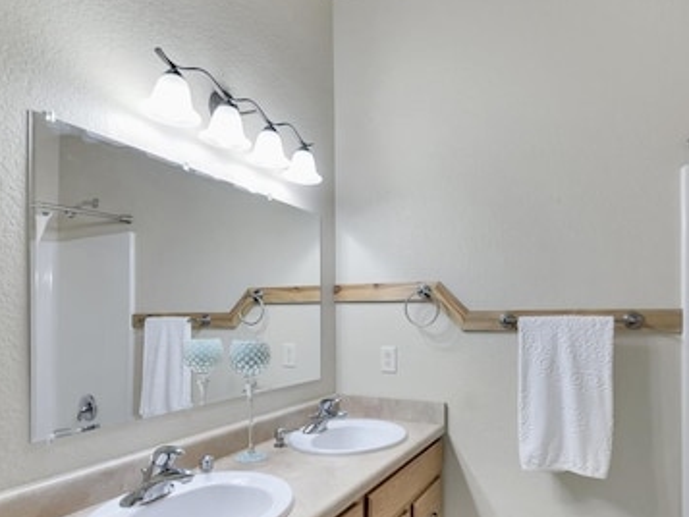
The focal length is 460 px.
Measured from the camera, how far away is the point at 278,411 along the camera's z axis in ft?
5.78

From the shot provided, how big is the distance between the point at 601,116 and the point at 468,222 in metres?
0.62

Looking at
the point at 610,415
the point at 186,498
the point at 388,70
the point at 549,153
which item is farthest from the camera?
the point at 388,70

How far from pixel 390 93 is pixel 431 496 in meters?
1.73

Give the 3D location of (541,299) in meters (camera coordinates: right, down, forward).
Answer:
(0.78, 0.17, 1.74)

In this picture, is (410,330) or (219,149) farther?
(410,330)

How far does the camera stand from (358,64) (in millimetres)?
2232

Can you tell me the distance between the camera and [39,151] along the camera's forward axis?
1.15 meters

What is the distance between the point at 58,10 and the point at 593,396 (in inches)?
75.7

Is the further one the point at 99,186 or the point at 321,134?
the point at 321,134

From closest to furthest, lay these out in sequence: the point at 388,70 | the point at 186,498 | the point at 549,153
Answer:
the point at 186,498 < the point at 549,153 < the point at 388,70

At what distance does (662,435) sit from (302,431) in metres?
1.31

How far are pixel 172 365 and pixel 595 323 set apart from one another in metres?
1.43

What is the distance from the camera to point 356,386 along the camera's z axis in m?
2.08

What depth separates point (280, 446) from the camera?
1.59m

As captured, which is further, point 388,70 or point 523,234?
point 388,70

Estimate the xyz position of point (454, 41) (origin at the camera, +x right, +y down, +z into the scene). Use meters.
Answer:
(0.48, -0.91, 2.01)

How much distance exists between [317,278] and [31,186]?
116 cm

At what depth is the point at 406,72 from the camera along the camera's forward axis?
2.11 m

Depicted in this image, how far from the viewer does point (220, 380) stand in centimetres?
156

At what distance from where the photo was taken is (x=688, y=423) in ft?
4.72

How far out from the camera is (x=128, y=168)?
1.34m

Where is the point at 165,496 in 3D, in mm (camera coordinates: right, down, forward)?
(-441, 598, 1144)
